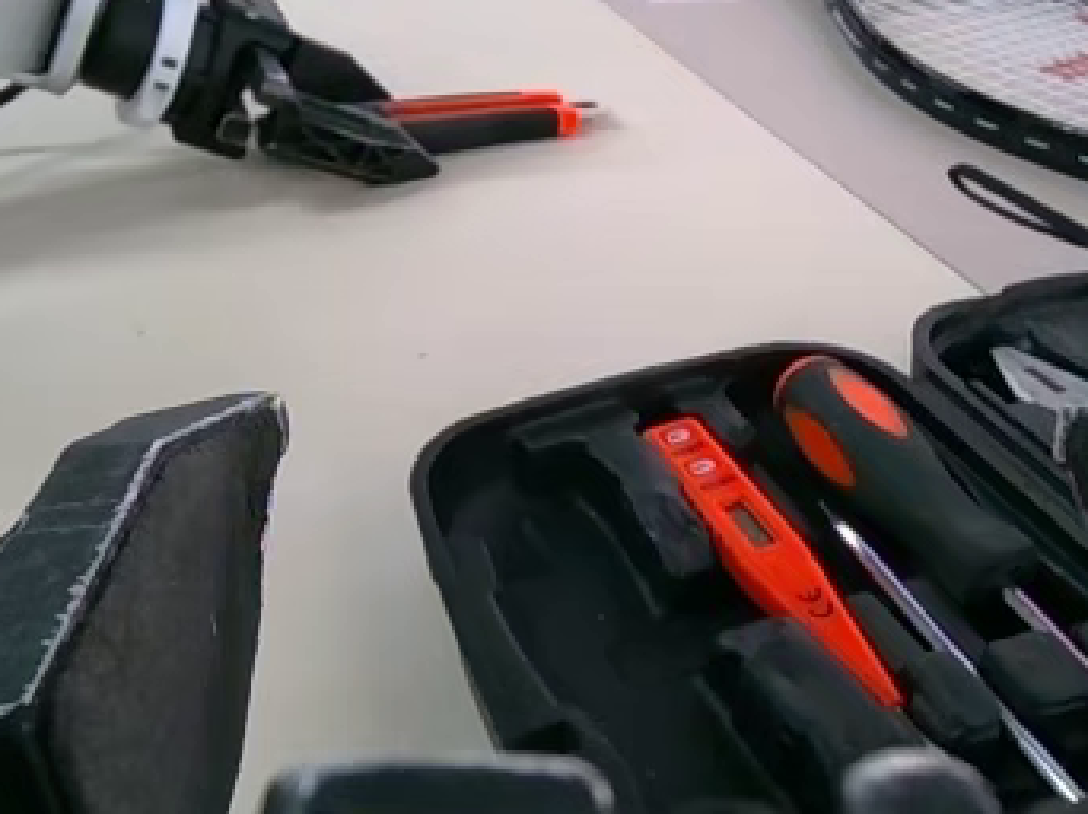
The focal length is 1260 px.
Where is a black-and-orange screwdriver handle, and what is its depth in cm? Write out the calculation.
Position in the image: (768, 551)
Edge pixels: (745, 592), (806, 541)
Apparent span = sqrt((806 - 745)^2 + (592 - 541)^2) = 80 px
True span: about 1.9 cm
Distance = focal length * true span / apparent span = 1260 * 1.9 / 80 = 29.9 cm
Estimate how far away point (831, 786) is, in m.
0.236
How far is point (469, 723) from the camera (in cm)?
27.7
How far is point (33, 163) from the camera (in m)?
0.525
